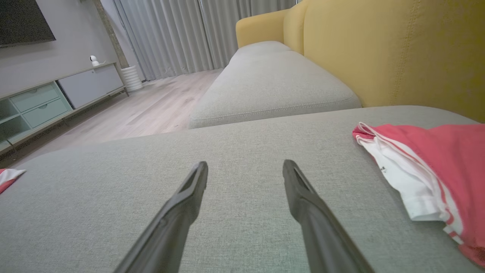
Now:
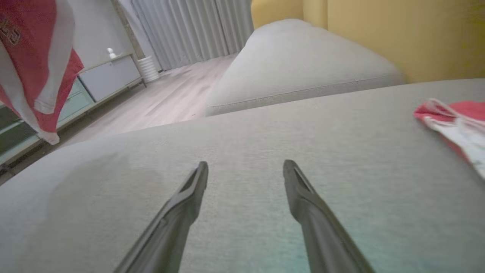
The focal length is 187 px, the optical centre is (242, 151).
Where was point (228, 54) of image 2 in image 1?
[213, 68]
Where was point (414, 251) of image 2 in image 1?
hidden
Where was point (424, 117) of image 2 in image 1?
[356, 135]
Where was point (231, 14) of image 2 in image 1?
[217, 32]
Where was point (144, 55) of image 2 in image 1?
[128, 64]
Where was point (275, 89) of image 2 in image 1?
[252, 107]
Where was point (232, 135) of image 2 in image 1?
[211, 146]
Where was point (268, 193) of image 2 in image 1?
[237, 190]
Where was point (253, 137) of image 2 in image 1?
[229, 147]
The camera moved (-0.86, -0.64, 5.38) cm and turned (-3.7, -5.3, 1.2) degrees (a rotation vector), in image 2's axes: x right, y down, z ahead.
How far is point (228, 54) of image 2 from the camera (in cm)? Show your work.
In image 1: (213, 68)
Lens distortion: small
With the camera's turn undone = (213, 68) rotated by (3.7, 5.3, -1.2) degrees = (228, 55)
Disparity in y = 55 - 54 = 1 px, too small to triangulate
Depth ≈ 337.5 cm
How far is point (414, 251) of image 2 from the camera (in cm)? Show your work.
In image 1: hidden, so can't triangulate
Depth ≈ 11.3 cm
